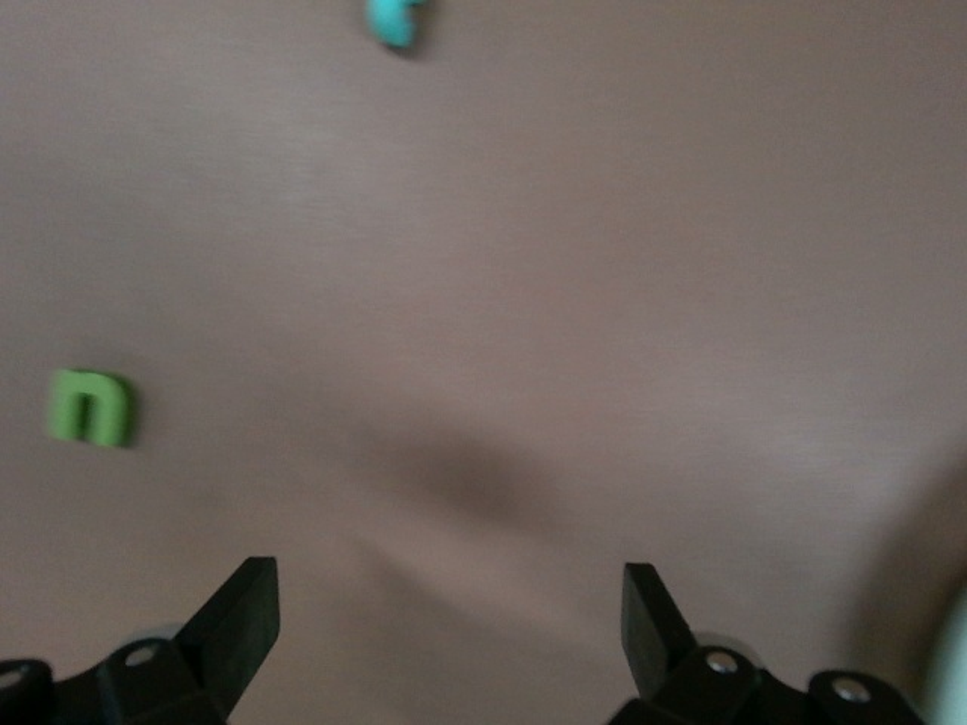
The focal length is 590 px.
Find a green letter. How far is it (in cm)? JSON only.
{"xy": [92, 407], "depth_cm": 20.0}
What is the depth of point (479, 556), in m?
0.205
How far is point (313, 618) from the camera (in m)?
0.207
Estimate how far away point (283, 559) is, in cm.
20.5
